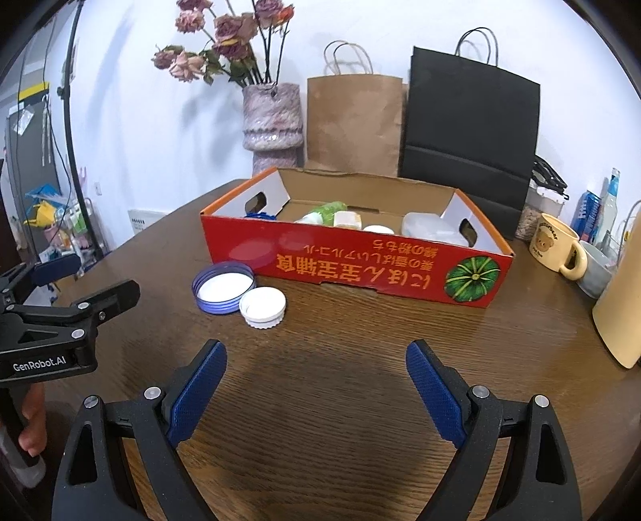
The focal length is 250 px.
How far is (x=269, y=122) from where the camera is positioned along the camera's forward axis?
1.336ft

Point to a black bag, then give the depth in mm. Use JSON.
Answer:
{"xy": [468, 132], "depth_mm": 310}

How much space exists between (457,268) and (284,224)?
165 mm

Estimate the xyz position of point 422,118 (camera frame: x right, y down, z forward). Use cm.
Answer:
(17.9, -26.0, 33.0)

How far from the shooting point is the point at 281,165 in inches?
18.93

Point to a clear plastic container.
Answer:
(432,231)

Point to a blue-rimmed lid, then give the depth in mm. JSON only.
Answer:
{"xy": [223, 287], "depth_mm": 244}

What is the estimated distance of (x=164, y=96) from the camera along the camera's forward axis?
1.775ft

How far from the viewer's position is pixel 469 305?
0.22 metres

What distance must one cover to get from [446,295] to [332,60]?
0.52 m

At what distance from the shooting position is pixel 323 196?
0.42 meters

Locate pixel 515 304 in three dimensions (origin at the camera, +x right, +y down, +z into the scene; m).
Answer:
(0.240, 0.039, 0.225)

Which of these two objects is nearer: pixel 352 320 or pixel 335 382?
pixel 335 382

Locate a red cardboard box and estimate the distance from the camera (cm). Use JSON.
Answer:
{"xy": [360, 269], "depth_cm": 22.9}

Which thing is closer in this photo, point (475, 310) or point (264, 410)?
point (264, 410)

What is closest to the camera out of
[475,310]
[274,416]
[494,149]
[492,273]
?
[274,416]

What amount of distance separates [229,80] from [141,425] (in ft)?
1.80

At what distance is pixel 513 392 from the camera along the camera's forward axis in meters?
0.14

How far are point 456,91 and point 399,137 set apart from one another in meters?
0.15

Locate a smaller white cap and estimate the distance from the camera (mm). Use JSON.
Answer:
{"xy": [263, 307], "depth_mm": 204}

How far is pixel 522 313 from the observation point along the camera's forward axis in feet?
0.70

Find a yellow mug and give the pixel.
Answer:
(555, 250)

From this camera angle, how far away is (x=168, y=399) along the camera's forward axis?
0.06 metres
